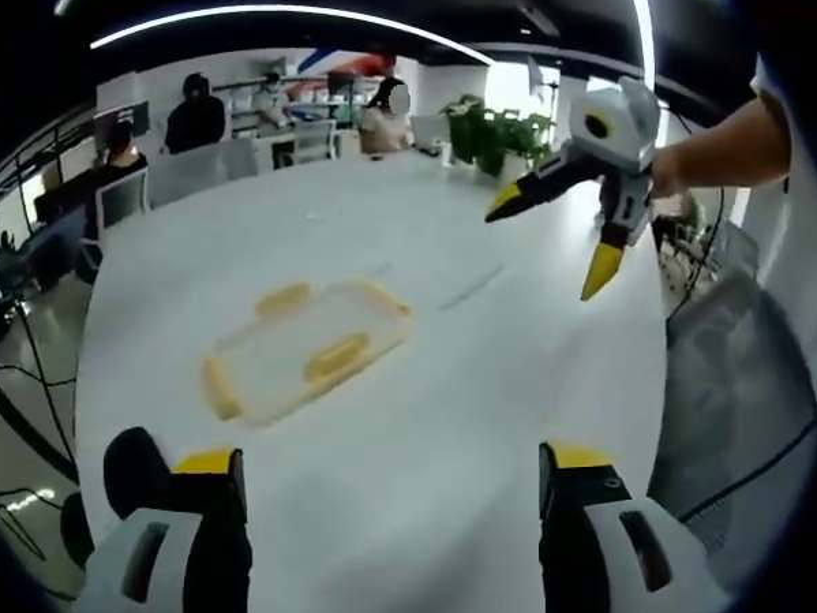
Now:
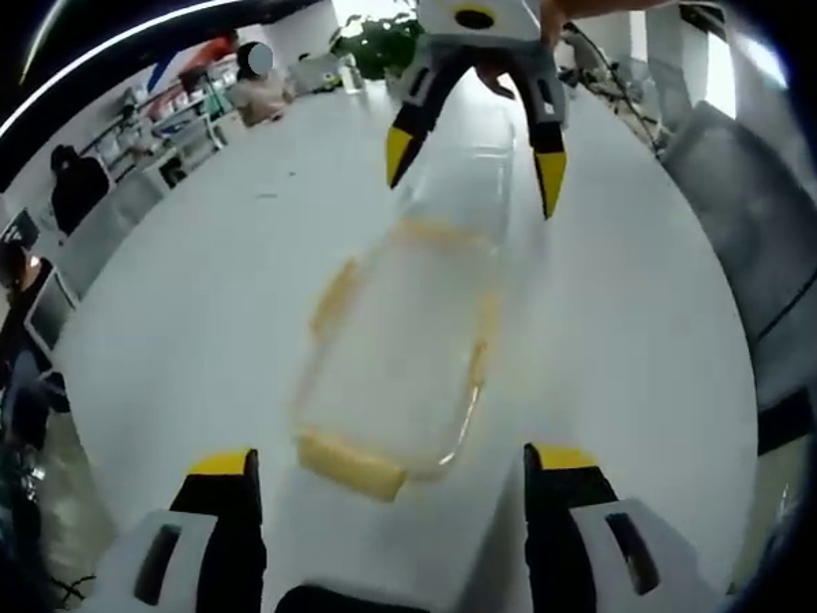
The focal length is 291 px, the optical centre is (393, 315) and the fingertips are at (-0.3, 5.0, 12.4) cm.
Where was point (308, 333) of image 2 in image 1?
[253, 312]
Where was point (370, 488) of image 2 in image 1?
[220, 408]
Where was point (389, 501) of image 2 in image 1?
[223, 421]
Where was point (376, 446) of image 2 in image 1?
[240, 393]
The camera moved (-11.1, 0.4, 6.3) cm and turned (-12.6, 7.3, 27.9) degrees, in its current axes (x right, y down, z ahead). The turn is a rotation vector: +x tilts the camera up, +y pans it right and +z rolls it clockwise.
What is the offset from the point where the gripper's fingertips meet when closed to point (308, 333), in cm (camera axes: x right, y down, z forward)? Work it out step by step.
Match in image 1: (253, 312)
Lens distortion: too large to triangulate
Depth by eye ≈ 20.4 cm
Right of the camera = (x − centre x) × depth ÷ focal length = (308 − 393) × 20.4 ÷ 291 = -6.0 cm
Down from the camera = (y − centre y) × depth ÷ focal length = (333 − 315) × 20.4 ÷ 291 = 1.3 cm
Offset = (right, down, depth) − fingertips = (-6.0, 1.3, 20.4) − (-0.3, 5.0, 12.4) = (-5.7, -3.7, 8.0) cm
Is that point where the fingertips would close? no
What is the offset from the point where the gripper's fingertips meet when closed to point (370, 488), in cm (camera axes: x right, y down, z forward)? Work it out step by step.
Match in image 1: (220, 408)
Lens distortion: too large to triangulate
Depth by eye ≈ 13.6 cm
Right of the camera ≈ -1.2 cm
Down from the camera ≈ 9.2 cm
Offset = (right, down, depth) − fingertips = (-1.2, 9.2, 13.6) − (-0.3, 5.0, 12.4) = (-0.9, 4.2, 1.2) cm
Is that point where the fingertips would close? no
